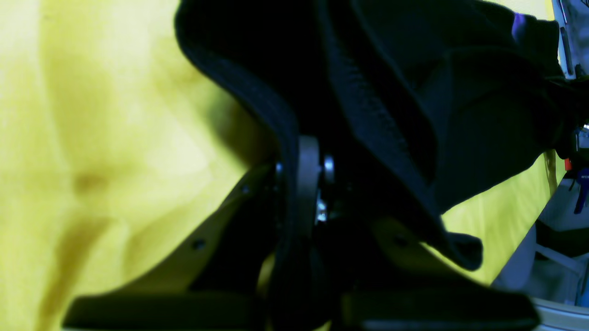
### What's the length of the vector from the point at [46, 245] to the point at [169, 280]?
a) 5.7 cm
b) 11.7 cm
a)

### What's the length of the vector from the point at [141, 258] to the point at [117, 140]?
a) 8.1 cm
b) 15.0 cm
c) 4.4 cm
c)

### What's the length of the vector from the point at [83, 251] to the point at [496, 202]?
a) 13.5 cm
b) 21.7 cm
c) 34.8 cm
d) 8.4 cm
c)

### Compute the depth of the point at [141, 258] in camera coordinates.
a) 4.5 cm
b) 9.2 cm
b)

